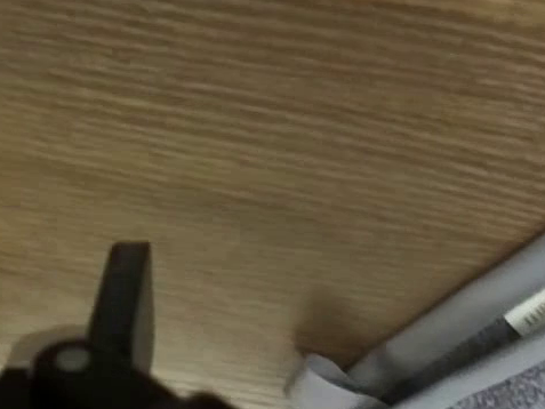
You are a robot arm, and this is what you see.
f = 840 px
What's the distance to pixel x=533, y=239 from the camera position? 301 millimeters.
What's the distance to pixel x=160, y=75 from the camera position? 297 millimeters.
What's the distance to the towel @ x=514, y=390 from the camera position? 293 millimeters.
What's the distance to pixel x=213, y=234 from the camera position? 316 millimeters.
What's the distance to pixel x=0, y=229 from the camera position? 327 millimeters.
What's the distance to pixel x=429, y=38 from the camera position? 282 millimeters.
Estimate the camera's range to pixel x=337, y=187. 304 millimeters.
